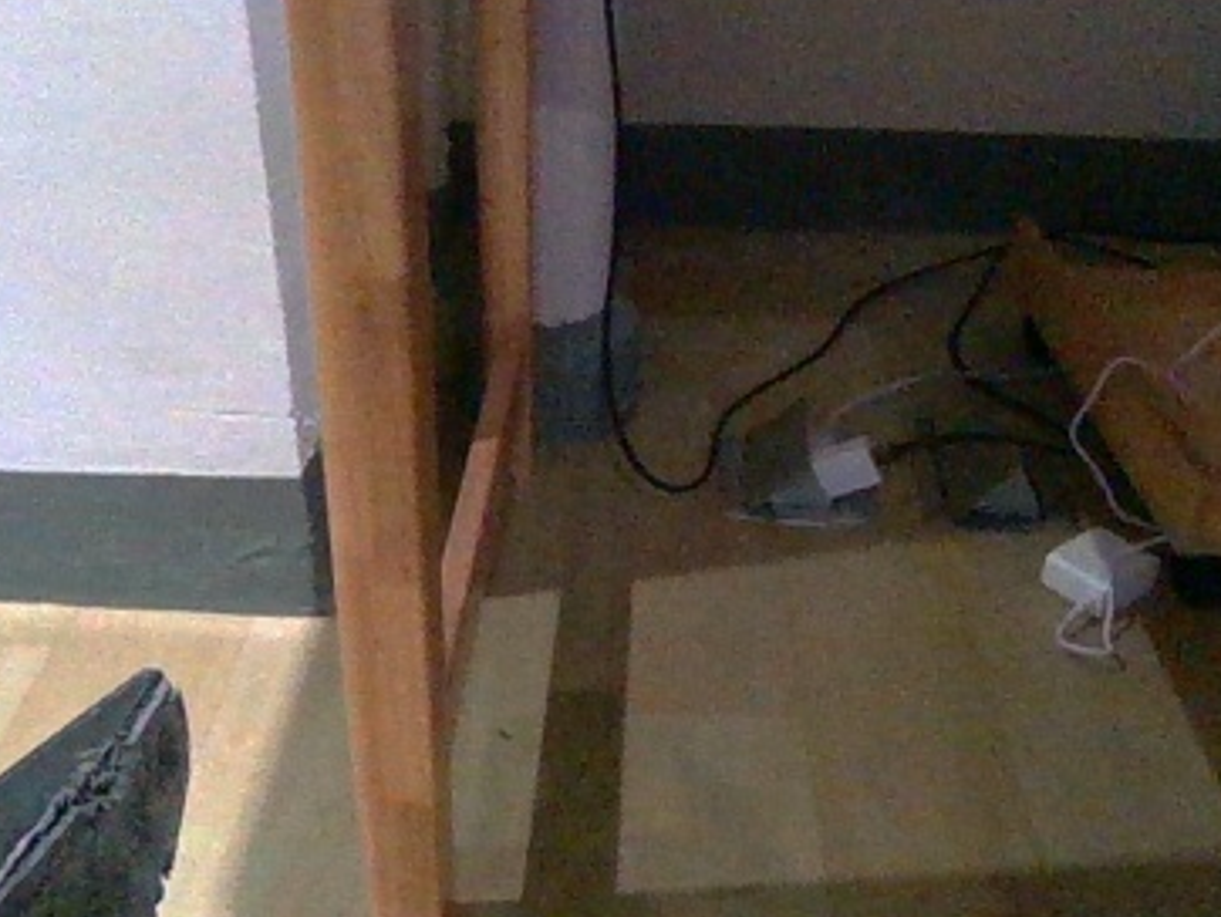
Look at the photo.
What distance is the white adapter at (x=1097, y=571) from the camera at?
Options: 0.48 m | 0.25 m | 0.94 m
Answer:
0.94 m
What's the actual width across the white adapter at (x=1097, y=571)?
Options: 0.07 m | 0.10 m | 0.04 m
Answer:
0.07 m
